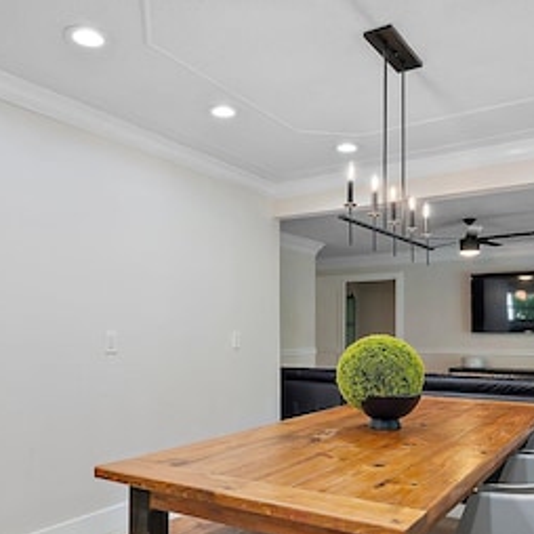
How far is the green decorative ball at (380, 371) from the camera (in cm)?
227.9
